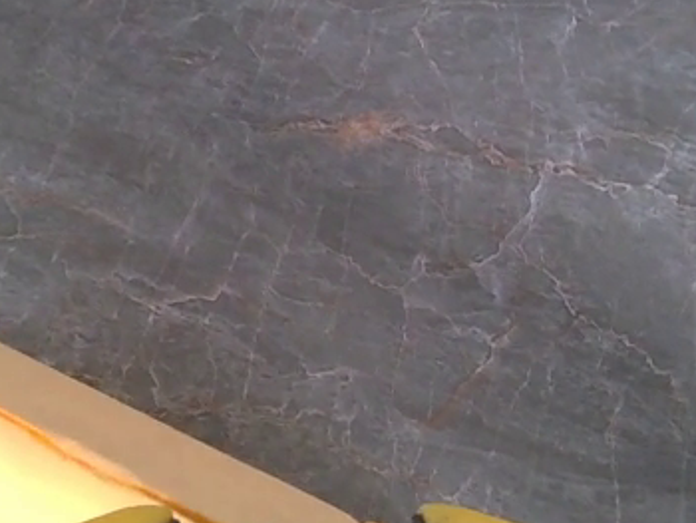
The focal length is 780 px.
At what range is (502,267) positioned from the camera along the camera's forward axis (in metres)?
0.246

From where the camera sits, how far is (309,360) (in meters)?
0.240

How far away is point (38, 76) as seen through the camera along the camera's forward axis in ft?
0.938

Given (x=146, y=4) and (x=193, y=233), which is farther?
(x=146, y=4)

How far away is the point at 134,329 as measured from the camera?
0.812 feet

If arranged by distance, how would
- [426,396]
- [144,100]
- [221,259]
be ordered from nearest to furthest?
1. [426,396]
2. [221,259]
3. [144,100]

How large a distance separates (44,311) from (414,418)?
0.125m

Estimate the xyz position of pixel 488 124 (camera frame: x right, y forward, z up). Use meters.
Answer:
(0.047, 0.264, 0.046)

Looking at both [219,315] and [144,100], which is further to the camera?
[144,100]

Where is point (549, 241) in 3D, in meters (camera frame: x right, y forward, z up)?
(0.062, 0.247, 0.006)

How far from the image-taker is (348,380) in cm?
23.6

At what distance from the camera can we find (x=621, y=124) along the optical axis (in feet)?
0.853

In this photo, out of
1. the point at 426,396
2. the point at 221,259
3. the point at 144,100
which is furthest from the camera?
the point at 144,100

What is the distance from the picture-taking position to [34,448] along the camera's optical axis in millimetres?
124

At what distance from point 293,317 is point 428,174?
65mm

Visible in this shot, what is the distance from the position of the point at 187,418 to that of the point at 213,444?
0.038 ft

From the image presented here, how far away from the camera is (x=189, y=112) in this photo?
27.5 cm

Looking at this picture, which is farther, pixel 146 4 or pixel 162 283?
pixel 146 4

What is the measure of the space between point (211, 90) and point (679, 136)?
0.158m

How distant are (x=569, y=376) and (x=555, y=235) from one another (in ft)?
0.146

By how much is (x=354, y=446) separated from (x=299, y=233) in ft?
0.231

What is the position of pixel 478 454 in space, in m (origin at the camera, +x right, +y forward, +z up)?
(0.037, 0.226, -0.055)

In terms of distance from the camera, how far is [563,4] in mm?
278
